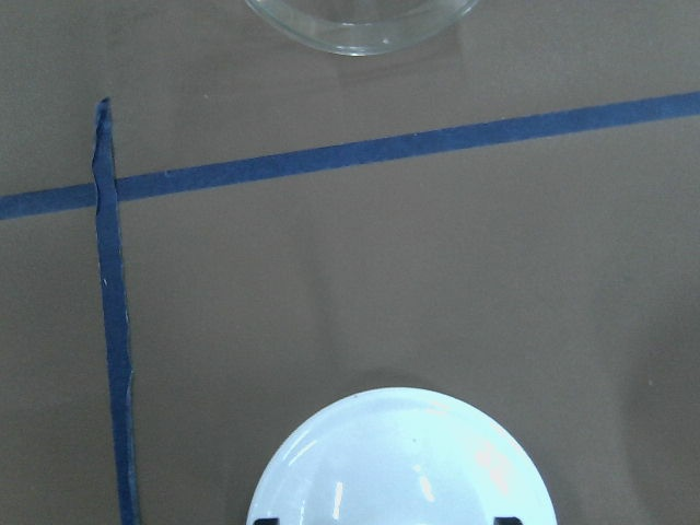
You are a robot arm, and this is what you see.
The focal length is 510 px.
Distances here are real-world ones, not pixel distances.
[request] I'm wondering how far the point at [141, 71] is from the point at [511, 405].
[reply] ~20.2 cm
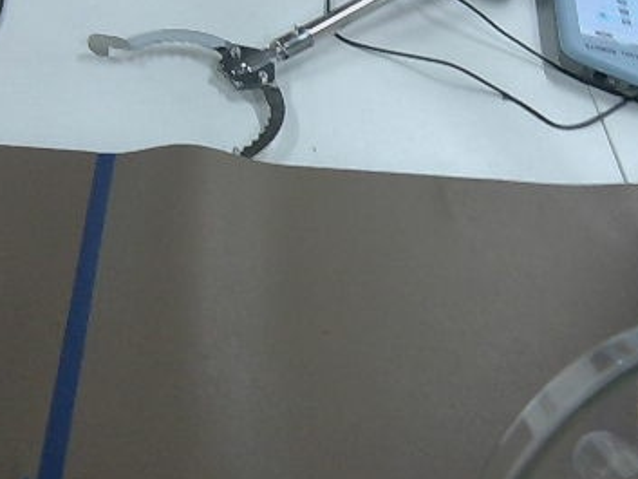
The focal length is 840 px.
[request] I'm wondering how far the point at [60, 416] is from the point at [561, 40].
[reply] ~56.8 cm
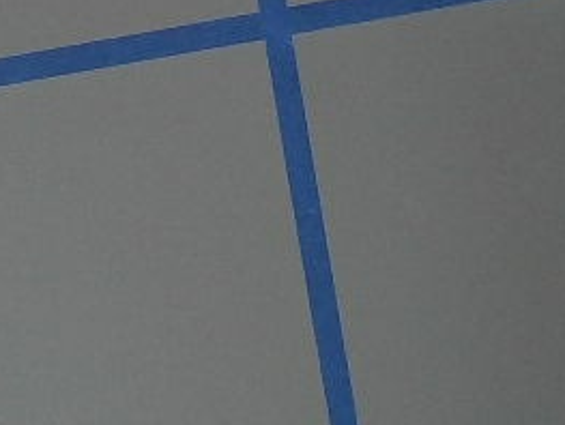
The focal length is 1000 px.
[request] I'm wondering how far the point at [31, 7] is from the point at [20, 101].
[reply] ~3.4 cm
